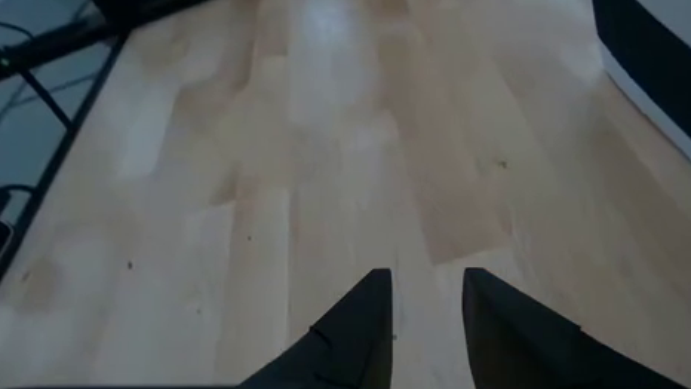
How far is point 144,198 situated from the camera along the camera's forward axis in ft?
1.33

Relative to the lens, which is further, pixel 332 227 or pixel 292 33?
pixel 292 33

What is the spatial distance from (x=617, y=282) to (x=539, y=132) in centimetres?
11.8

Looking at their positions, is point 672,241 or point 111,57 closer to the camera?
point 672,241

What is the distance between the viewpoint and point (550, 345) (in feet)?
0.22

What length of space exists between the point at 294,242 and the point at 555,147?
175 mm

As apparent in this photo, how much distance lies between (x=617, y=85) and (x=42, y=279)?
17.29 inches

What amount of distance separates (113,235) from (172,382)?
15.9cm

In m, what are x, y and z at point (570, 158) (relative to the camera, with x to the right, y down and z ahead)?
(0.136, -0.022, 0.281)

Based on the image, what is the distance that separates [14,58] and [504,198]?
0.77 meters

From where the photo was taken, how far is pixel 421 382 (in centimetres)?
22.0

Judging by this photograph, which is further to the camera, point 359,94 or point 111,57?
point 111,57

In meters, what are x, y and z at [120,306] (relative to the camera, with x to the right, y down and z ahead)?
(-0.148, 0.074, 0.327)

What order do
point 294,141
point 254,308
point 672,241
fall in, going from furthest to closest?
point 294,141, point 254,308, point 672,241

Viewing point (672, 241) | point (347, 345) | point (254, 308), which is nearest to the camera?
point (347, 345)

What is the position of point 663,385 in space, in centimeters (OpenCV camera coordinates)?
(3.9, 2.4, 5.5)

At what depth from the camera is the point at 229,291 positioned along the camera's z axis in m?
0.30

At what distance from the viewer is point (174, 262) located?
340 mm

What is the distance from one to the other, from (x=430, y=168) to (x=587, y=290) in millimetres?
127

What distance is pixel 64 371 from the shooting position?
0.999 feet

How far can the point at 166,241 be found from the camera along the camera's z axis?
358 mm

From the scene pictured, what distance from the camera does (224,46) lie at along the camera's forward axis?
1.859 ft

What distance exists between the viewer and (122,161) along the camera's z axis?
0.46 m
